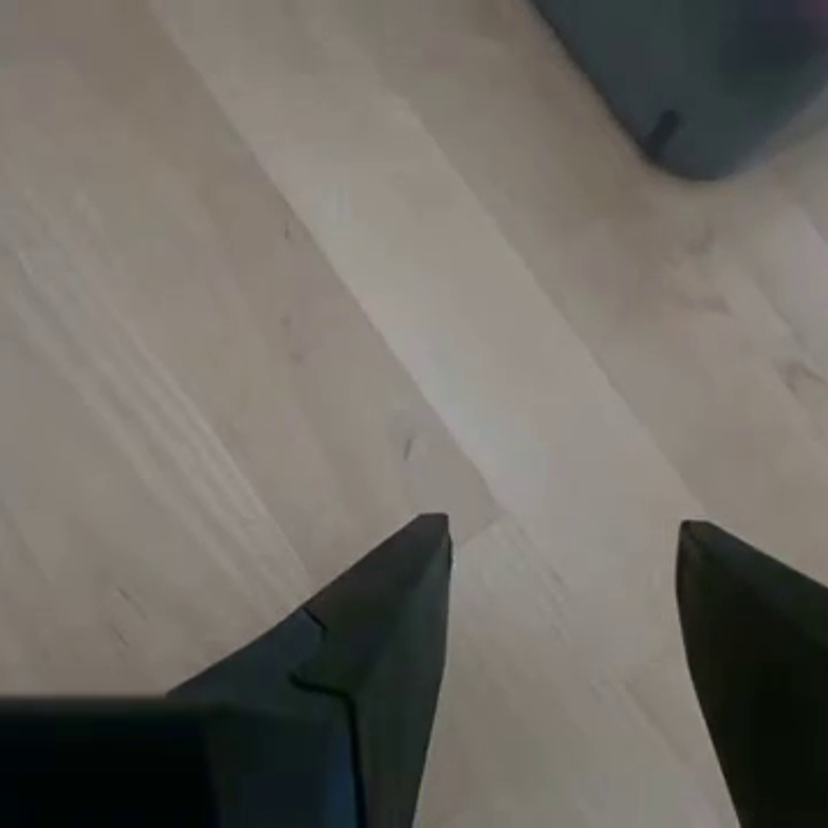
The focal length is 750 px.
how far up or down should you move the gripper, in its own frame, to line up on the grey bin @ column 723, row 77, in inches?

Up 3 inches

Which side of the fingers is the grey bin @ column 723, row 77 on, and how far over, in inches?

Right 2 inches

